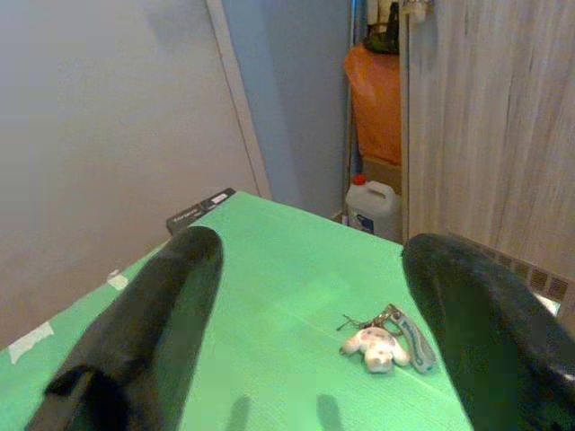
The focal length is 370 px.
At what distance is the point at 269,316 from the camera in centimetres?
39.2

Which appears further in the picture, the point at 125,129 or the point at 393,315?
the point at 125,129

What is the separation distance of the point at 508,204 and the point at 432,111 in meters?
0.252

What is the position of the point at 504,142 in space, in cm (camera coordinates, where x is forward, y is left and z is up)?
(70.7, -41.3, 14.3)

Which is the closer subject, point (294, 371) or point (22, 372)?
point (294, 371)

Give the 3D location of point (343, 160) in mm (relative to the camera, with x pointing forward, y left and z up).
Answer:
(1222, -173, 185)

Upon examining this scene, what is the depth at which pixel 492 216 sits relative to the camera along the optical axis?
80.9 centimetres

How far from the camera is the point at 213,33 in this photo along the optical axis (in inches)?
32.98

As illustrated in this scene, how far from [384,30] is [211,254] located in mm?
1029

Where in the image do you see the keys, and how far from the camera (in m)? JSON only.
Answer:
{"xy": [382, 341], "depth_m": 0.320}

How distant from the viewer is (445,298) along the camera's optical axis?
0.270 feet

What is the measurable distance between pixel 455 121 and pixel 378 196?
14.34 inches

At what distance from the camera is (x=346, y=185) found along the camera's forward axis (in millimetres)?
1260

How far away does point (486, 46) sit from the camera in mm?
648

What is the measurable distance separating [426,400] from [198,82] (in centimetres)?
80.1

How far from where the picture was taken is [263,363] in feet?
1.131

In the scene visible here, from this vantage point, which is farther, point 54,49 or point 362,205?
point 362,205

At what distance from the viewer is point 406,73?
79.5cm
